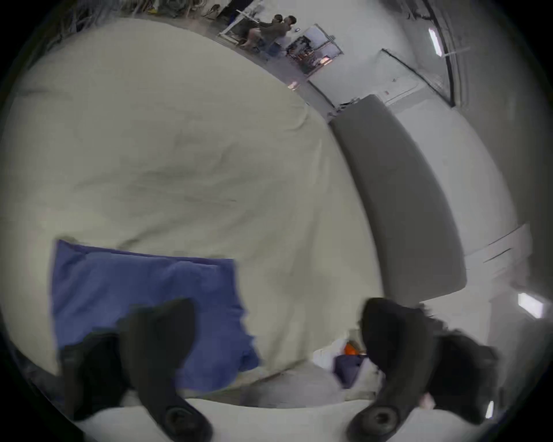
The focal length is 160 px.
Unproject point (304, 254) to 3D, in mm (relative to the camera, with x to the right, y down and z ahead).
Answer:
(69, 83, 406)

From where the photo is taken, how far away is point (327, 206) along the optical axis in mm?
583

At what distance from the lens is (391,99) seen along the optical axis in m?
4.62

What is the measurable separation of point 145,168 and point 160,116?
0.14 m

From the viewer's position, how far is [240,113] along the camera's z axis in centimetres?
42.9

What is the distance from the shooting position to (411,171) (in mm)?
701

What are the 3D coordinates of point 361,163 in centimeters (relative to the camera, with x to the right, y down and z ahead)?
(56.4, -38.8, 96.0)

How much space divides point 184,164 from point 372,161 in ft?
3.46

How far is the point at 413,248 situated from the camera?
65.1 centimetres

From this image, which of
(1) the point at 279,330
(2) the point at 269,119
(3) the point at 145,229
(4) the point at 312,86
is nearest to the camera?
(3) the point at 145,229

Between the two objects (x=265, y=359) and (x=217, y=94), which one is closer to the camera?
(x=265, y=359)

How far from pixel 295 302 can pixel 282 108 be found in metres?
0.79

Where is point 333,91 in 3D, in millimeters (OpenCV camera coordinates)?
(2516, -5810, 5501)

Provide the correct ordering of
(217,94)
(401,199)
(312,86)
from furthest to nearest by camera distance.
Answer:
(312,86)
(401,199)
(217,94)

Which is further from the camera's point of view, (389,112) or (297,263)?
(389,112)

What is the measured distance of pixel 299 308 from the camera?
33.6cm

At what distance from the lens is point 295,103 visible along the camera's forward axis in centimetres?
84.5

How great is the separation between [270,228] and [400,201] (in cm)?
81.1

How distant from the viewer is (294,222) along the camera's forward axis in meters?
0.42

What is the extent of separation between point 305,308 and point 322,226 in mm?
261

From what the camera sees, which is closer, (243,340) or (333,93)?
(243,340)

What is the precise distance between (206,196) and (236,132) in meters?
0.22

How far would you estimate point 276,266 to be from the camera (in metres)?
0.34
